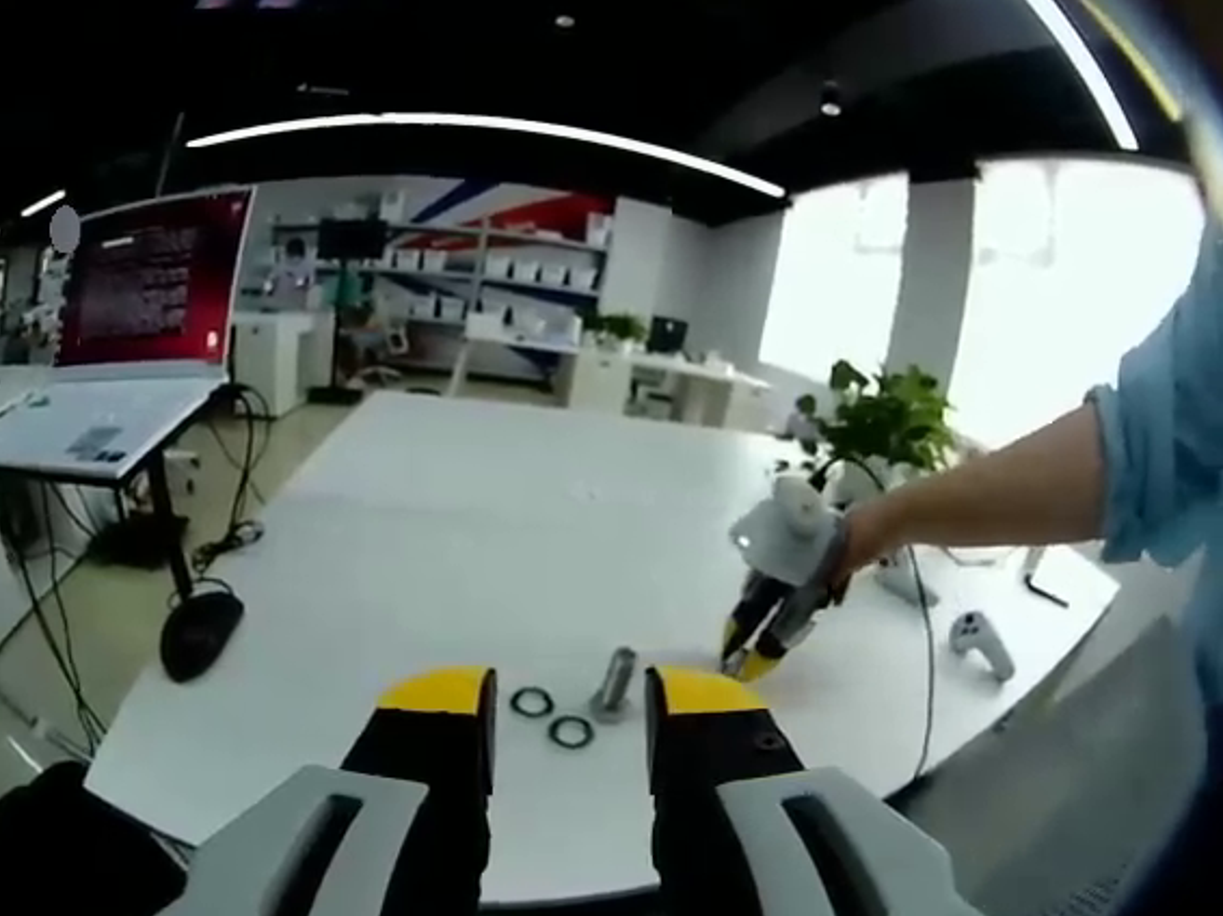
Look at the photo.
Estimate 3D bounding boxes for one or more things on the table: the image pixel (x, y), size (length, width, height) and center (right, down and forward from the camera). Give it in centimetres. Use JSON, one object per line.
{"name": "metal cylinder", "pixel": [608, 703], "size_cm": [2.5, 1.1, 6.5], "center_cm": [0.4, 17.4, 31.8]}

